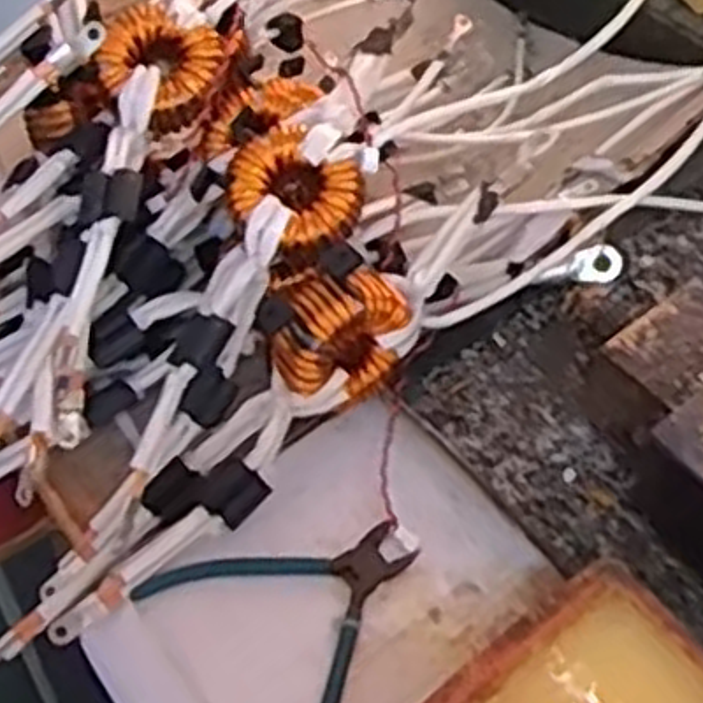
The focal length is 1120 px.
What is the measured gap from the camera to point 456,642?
603 mm

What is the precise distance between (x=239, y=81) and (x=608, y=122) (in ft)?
0.881

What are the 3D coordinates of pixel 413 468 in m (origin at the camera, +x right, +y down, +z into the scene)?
(0.035, 0.066, 0.660)

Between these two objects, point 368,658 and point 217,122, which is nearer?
point 368,658

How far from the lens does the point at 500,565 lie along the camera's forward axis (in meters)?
0.635

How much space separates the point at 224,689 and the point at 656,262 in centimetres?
40.4

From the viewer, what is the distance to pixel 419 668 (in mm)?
592

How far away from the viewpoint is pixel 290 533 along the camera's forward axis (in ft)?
2.095

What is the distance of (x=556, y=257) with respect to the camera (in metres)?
0.694

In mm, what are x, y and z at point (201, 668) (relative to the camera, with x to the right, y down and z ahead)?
(-79, 163, 598)

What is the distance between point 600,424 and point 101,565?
30.5cm

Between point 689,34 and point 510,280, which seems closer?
point 510,280

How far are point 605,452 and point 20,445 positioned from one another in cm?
34.4

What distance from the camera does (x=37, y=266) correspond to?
2.194ft

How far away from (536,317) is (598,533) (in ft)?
0.515

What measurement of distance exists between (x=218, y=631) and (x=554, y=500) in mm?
202

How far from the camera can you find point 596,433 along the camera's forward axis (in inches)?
27.14

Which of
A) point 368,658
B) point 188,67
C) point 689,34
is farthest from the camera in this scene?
point 689,34

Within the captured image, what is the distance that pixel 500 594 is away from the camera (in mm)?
623

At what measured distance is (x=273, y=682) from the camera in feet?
1.945

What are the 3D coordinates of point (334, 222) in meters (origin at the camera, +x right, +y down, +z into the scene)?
(-0.010, -0.075, 0.644)

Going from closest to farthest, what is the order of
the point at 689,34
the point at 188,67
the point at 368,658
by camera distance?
the point at 368,658
the point at 188,67
the point at 689,34
